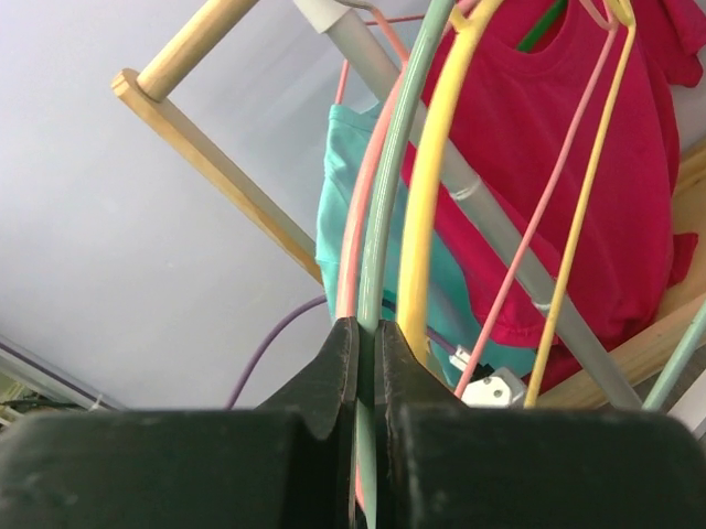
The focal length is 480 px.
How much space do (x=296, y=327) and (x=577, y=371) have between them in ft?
1.309

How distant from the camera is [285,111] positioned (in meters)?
0.585

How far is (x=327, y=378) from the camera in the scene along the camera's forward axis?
9.3cm

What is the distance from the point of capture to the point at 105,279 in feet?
2.237

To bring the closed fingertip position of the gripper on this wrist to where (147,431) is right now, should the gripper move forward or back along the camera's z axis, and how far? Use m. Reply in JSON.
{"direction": "back", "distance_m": 0.115}

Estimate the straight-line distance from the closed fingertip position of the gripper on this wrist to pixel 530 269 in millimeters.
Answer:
229

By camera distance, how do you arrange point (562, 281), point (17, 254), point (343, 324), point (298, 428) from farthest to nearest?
point (17, 254)
point (562, 281)
point (343, 324)
point (298, 428)

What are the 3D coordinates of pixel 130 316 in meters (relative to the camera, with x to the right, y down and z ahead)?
(-0.325, 0.077, 0.713)

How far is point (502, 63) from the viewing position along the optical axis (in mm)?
401

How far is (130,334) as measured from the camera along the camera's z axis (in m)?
0.727

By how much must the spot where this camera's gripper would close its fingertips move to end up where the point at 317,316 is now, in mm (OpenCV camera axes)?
(-57, 59, 578)

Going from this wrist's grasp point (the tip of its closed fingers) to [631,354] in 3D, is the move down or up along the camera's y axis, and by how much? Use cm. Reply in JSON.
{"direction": "down", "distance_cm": 7.9}

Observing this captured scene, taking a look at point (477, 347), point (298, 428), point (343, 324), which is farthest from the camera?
point (477, 347)

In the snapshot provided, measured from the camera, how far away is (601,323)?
0.510 meters

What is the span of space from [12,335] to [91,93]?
0.390 m

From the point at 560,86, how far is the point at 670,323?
27.9 centimetres

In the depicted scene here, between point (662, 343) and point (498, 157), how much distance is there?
291mm

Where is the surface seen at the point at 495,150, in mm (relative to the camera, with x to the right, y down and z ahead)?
(124, -99, 408)

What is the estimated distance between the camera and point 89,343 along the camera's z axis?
73.1 centimetres

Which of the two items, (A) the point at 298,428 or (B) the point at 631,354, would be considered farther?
(B) the point at 631,354

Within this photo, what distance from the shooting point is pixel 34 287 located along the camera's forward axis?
2.231 feet

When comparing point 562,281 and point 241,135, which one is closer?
point 562,281

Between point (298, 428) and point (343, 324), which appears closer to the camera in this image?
point (298, 428)

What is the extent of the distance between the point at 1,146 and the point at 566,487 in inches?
28.49

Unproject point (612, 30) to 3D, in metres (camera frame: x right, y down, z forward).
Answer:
(0.258, -0.232, 0.459)

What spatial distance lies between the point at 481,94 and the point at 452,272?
0.497 feet

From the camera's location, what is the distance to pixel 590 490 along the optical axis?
3.0 centimetres
